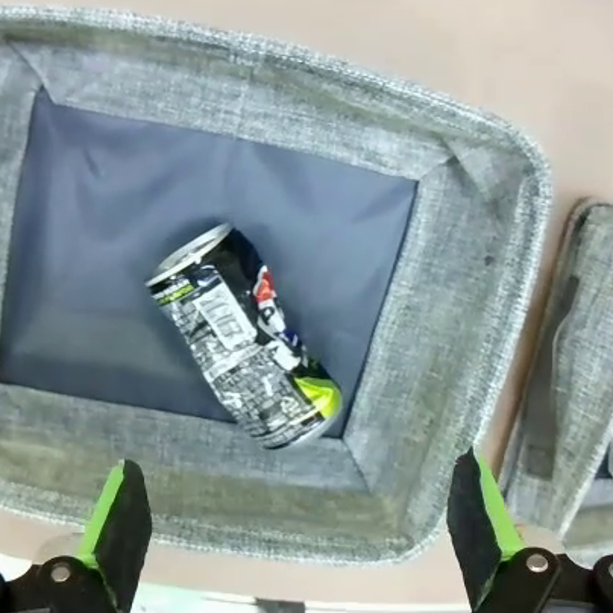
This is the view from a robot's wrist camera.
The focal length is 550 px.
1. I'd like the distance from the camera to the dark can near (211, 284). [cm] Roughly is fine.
24
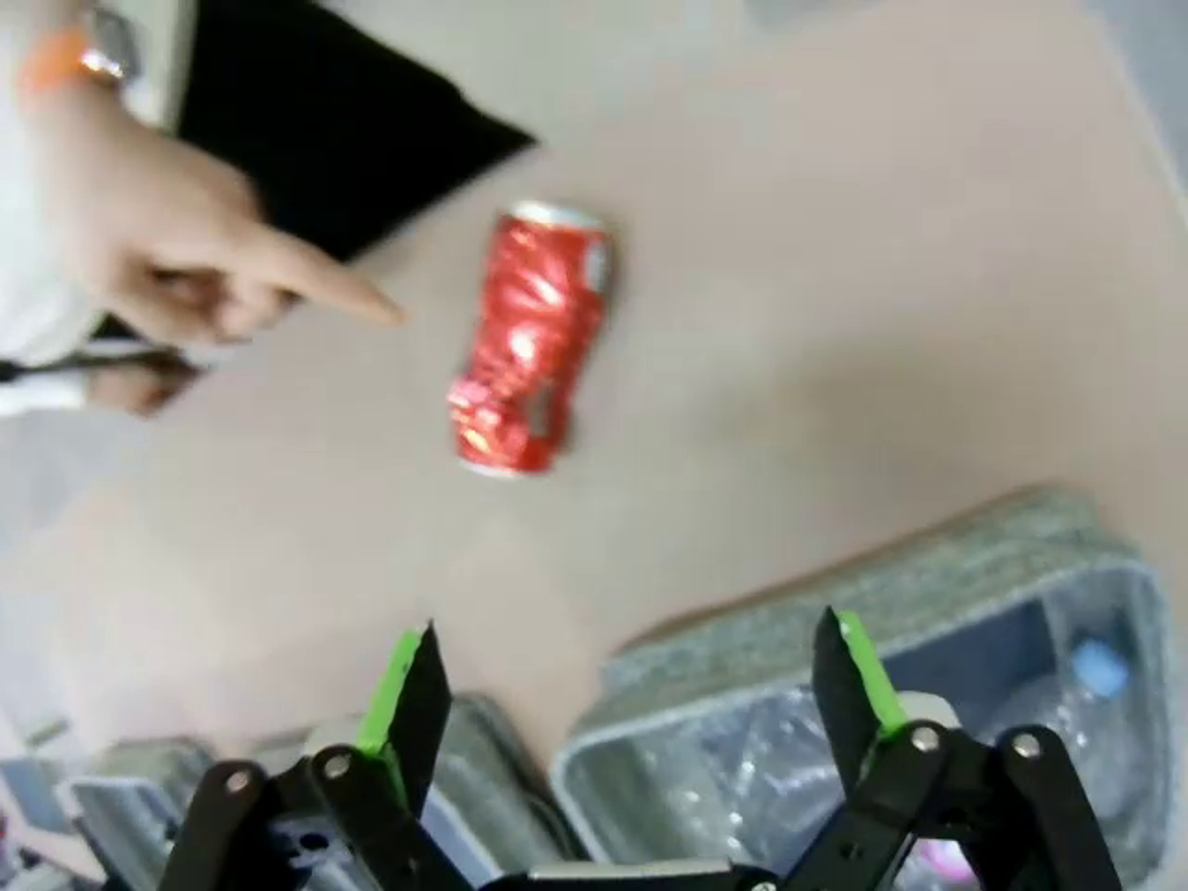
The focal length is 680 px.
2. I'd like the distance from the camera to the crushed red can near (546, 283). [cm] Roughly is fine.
29
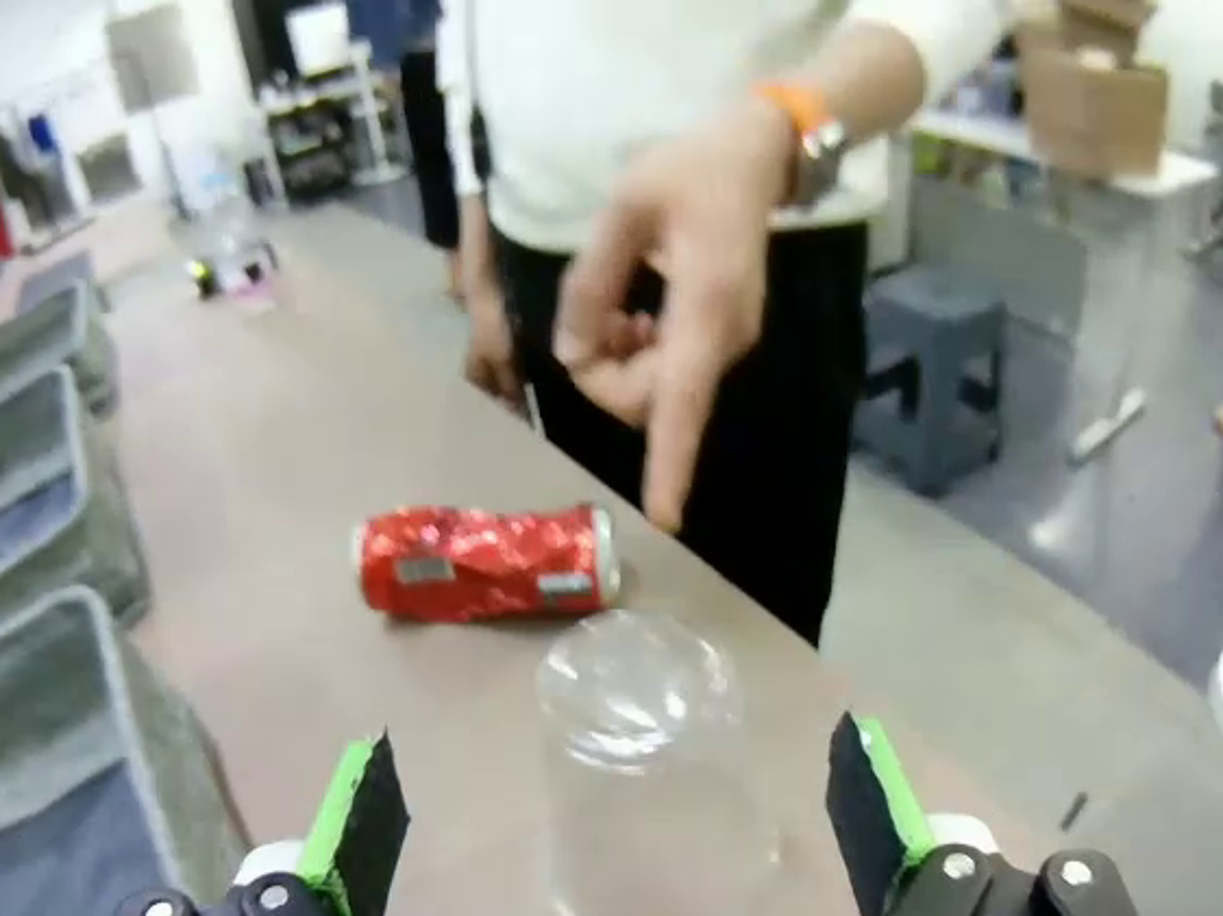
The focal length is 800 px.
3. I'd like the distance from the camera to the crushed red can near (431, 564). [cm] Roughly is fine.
38
